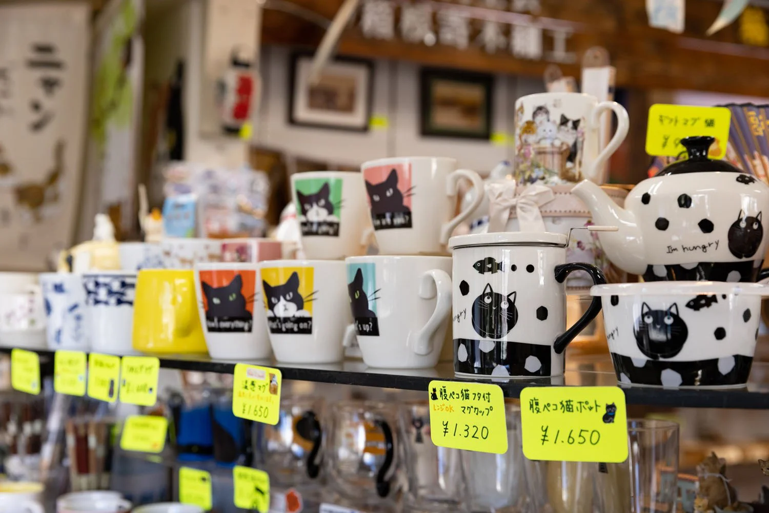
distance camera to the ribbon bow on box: 109.3cm
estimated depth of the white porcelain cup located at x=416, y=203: 115.9cm
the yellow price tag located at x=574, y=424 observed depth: 89.9cm
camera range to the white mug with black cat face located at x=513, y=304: 96.1cm
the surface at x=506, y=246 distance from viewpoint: 96.8cm
